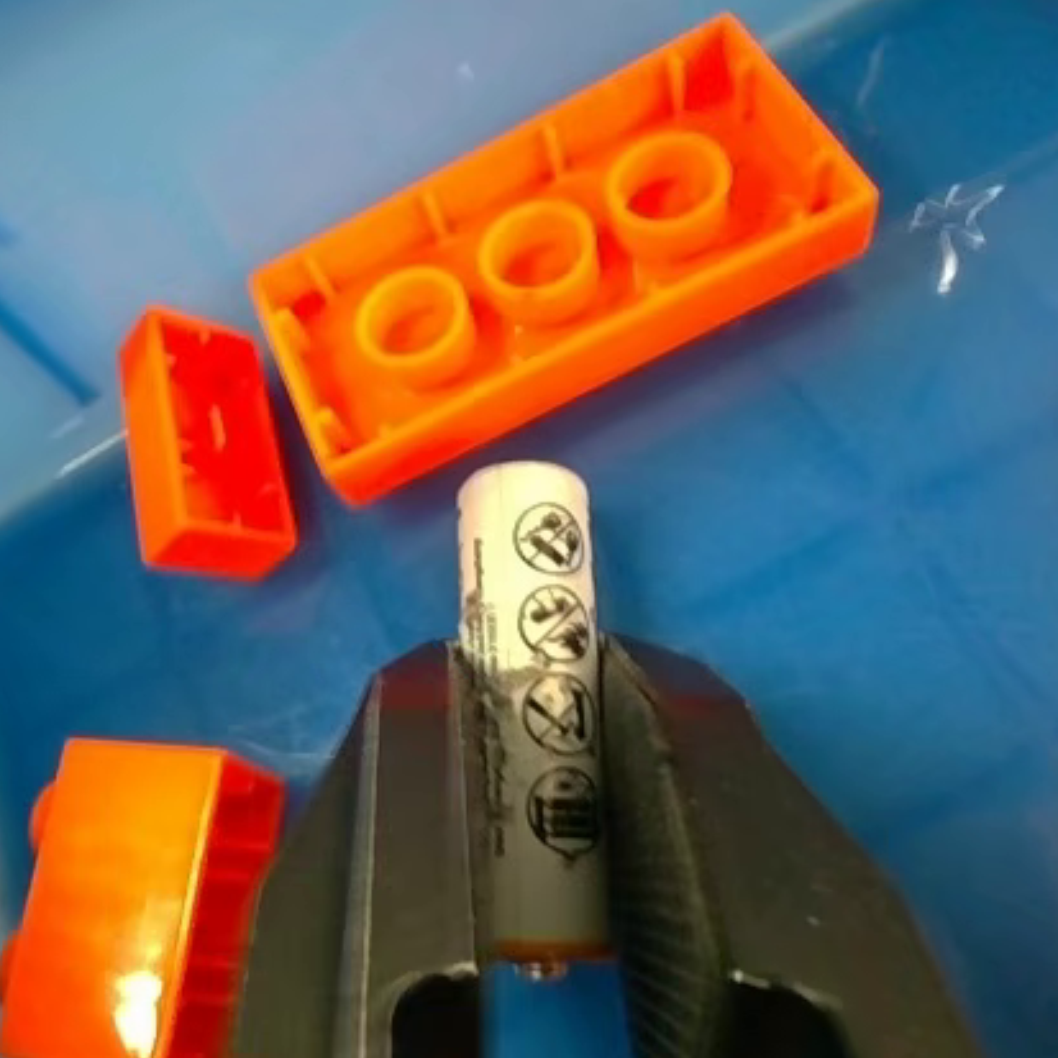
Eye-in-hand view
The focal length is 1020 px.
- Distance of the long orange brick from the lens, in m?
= 0.117
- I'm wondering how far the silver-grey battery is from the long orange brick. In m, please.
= 0.047
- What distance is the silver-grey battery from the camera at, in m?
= 0.096
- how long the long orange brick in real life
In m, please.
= 0.063
